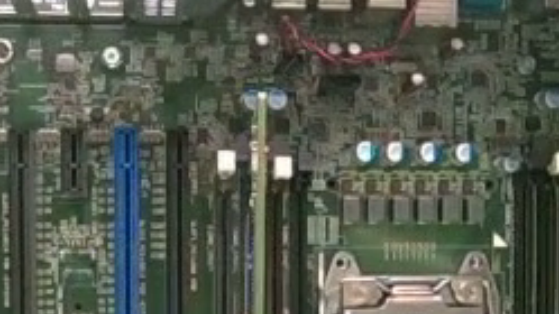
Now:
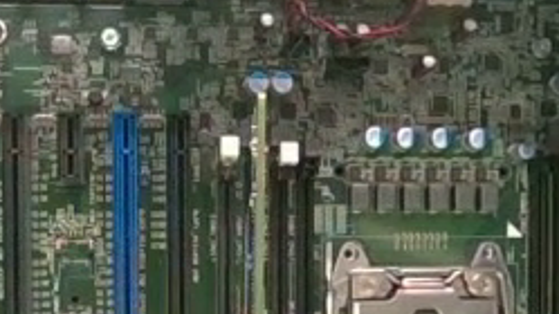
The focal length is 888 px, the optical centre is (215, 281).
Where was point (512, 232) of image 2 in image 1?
[498, 241]
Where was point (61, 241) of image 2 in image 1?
[65, 251]
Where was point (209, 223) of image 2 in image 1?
[207, 233]
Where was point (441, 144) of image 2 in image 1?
[429, 158]
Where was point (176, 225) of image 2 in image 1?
[174, 236]
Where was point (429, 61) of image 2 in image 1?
[418, 78]
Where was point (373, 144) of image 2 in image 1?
[364, 158]
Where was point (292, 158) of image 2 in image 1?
[286, 171]
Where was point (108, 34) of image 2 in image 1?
[110, 53]
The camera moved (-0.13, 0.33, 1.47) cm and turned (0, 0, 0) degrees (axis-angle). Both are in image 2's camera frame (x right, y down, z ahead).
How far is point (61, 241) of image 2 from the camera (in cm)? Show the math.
Same point in image 1: (65, 251)
Lens distortion: small
Corrected for the turn = (65, 251) rotated by (0, 0, 0) degrees = (65, 251)
Shift in y = 251 - 241 = 10 px
Pixels from centre = 251 - 281 = -30 px
Depth = (focal length * move down - pixels from centre * move ahead) / shift = (888 * 0.33 - (-30) * 1.47) / 10 = (293.04 - (-44.1)) / 10 = 337.14 / 10 = 33.7 cm
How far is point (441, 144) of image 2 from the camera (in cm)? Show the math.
Same point in image 1: (429, 158)
Lens distortion: small
Corrected for the turn = (429, 158) rotated by (0, 0, 0) degrees = (429, 158)
Shift in y = 158 - 144 = 14 px
Pixels from centre = 158 - 281 = -123 px
Depth = (focal length * move down - pixels from centre * move ahead) / shift = (888 * 0.33 - (-123) * 1.47) / 14 = (293.04 - (-180.81)) / 14 = 473.85 / 14 = 33.8 cm
